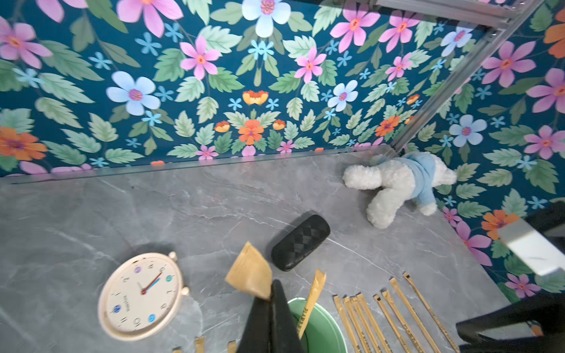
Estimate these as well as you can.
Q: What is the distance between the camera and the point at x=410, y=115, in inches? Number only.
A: 28.4
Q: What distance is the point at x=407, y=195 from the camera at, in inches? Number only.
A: 22.2
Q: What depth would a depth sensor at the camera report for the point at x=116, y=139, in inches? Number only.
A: 17.4
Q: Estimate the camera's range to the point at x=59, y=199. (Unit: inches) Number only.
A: 16.0
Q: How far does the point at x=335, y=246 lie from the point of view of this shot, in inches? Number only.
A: 19.5
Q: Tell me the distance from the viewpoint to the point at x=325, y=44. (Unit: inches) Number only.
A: 17.3
